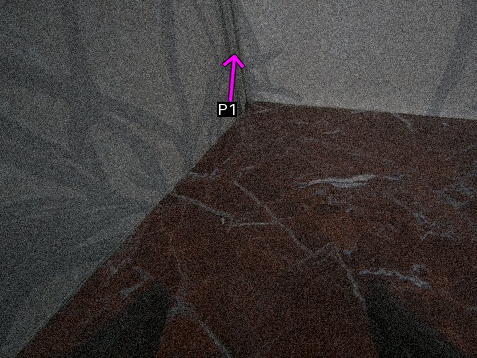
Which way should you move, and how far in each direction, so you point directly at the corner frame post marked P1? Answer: 2 in left, 4 in up
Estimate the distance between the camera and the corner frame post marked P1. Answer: 16 in
